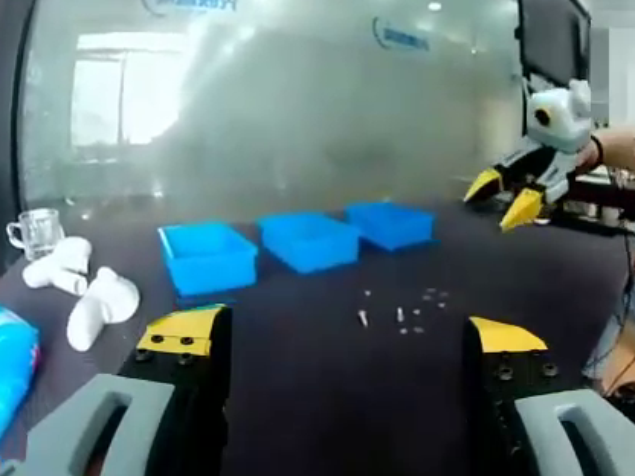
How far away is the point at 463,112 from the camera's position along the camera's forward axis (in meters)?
1.038

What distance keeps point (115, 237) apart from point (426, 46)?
1.047m

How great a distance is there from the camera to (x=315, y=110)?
2.543 feet

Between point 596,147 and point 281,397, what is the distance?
17.08 inches

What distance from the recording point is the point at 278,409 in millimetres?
222

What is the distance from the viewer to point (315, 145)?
80.3 centimetres

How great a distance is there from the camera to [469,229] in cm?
67.6

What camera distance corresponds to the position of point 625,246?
18.08 inches

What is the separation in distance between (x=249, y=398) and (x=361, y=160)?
0.759 m

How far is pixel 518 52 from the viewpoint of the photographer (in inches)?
45.04

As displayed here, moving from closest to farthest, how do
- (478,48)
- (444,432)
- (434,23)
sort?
(444,432) → (434,23) → (478,48)

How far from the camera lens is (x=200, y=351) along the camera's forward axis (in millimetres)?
88

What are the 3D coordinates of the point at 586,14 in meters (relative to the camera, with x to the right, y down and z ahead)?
(2.279, -1.789, 1.507)

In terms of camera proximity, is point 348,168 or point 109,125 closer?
point 109,125

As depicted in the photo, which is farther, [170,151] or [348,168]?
[348,168]

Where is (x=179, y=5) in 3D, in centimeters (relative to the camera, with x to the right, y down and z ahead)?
(-33.1, -49.4, 53.7)

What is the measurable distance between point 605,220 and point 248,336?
2.775 ft

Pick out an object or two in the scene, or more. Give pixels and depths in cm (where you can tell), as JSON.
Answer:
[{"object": "glass mug", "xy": [35, 231]}, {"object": "dark bench", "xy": [313, 389], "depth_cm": 24.5}]
